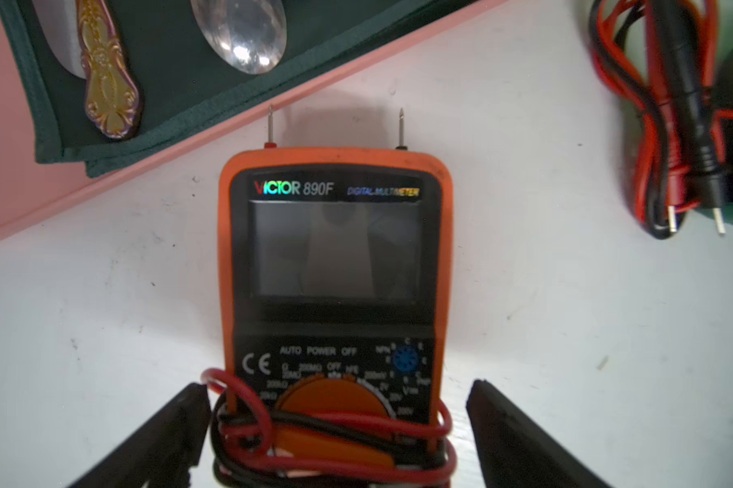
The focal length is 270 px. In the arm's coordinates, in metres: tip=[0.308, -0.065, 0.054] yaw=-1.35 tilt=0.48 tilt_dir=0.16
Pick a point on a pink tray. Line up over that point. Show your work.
Pink tray: pixel (14, 197)
Going straight down, the gripper lands at: (339, 393)
Offset right in the picture ≈ -0.159 m
Offset up in the picture ≈ 0.071 m
Picture right, in the arm's axes = (cos(yaw), sin(yaw)) = (cos(-1.35), sin(-1.35)) = (0.219, -0.976)
Picture up, in the arm's axes = (-sin(yaw), cos(yaw)) = (0.976, 0.219)
Move = offset right × picture right + offset up × picture up = -0.159 × (0.219, -0.976) + 0.071 × (0.976, 0.219) = (0.034, 0.171) m
Target = tip + move = (0.308, -0.065) + (0.034, 0.171) = (0.342, 0.106) m
Length of the move = √(0.034² + 0.171²) = 0.174 m
Lined up already (within 0.02 m)? 0.174 ≥ 0.02, so no
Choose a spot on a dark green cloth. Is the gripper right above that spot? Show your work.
Dark green cloth: pixel (195, 90)
Going straight down, the gripper lands at: (339, 393)
Offset right in the picture ≈ -0.066 m
Offset up in the picture ≈ 0.116 m
Picture right, in the arm's axes = (cos(yaw), sin(yaw)) = (cos(-1.35), sin(-1.35)) = (0.219, -0.976)
Picture up, in the arm's axes = (-sin(yaw), cos(yaw)) = (0.976, 0.219)
Move = offset right × picture right + offset up × picture up = -0.066 × (0.219, -0.976) + 0.116 × (0.976, 0.219) = (0.099, 0.090) m
Target = tip + move = (0.308, -0.065) + (0.099, 0.090) = (0.407, 0.025) m
Length of the move = √(0.099² + 0.090²) = 0.134 m
Lined up (within 0.02 m)? 0.134 ≥ 0.02, so no
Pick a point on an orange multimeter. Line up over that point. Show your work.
Orange multimeter: pixel (336, 219)
Going straight down, the gripper lands at: (339, 393)
Offset right in the picture ≈ -0.001 m
Offset up in the picture ≈ 0.057 m
Picture right, in the arm's axes = (cos(yaw), sin(yaw)) = (cos(-1.35), sin(-1.35)) = (0.219, -0.976)
Picture up, in the arm's axes = (-sin(yaw), cos(yaw)) = (0.976, 0.219)
Move = offset right × picture right + offset up × picture up = -0.001 × (0.219, -0.976) + 0.057 × (0.976, 0.219) = (0.055, 0.013) m
Target = tip + move = (0.308, -0.065) + (0.055, 0.013) = (0.363, -0.052) m
Length of the move = √(0.055² + 0.013²) = 0.057 m
Lined up already (within 0.02 m)? 0.057 ≥ 0.02, so no
